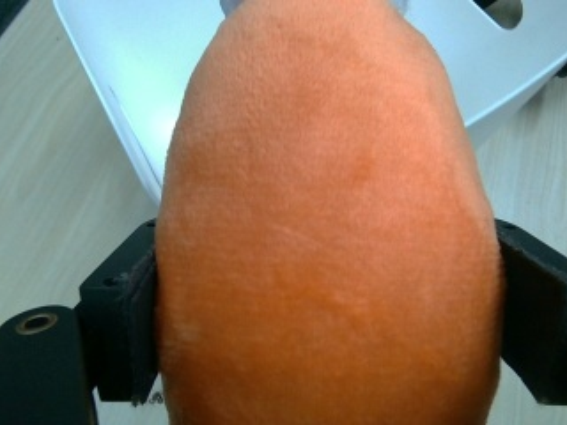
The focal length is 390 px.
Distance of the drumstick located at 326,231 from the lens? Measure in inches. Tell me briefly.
Around 2.5 inches.
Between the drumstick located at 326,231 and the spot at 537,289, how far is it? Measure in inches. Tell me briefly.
Approximately 1.7 inches.
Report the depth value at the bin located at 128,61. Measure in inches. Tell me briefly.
Maybe 10.0 inches.
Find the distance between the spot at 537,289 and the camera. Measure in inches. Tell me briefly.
Depth: 2.8 inches.
